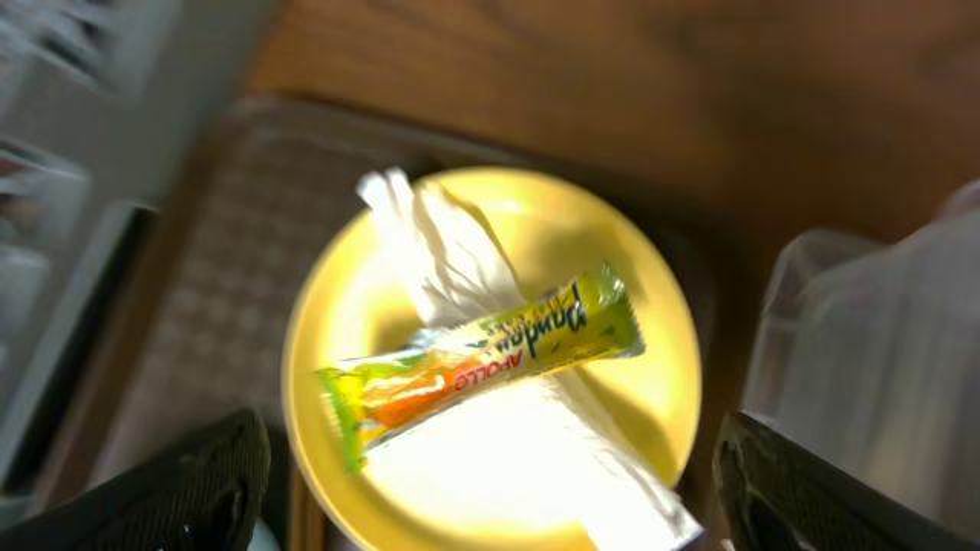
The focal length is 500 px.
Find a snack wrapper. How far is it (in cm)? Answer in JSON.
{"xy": [386, 391], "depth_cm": 20.6}
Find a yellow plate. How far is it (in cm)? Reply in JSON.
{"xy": [559, 230], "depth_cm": 24.1}
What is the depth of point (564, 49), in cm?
27.9
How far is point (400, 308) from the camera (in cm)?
24.5
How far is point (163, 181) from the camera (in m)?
0.26
